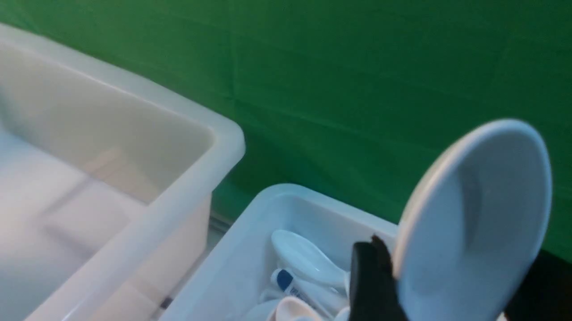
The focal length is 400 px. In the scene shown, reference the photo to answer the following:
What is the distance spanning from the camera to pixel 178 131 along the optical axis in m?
0.355

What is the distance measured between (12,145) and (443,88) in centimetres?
52.6

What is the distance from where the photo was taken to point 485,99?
247 mm

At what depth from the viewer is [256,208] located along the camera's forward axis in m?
0.337

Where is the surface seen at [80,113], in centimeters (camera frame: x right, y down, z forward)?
(-22.1, -5.6, 42.1)

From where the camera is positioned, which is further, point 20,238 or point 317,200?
point 20,238

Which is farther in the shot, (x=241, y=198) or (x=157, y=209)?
(x=241, y=198)

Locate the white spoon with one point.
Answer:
[483,200]

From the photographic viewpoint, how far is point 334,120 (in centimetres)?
30.8

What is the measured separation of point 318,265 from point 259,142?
11.8cm

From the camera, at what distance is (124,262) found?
0.251 metres

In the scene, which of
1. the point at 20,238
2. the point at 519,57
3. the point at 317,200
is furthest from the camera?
the point at 20,238

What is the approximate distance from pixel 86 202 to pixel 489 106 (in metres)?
0.419

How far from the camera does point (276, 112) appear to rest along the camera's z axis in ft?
1.083

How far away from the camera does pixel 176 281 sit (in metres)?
0.368

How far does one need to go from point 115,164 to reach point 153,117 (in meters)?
0.116

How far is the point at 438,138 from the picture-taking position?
0.906 ft

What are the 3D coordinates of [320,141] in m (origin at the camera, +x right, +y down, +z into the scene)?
(0.021, -0.021, 0.325)
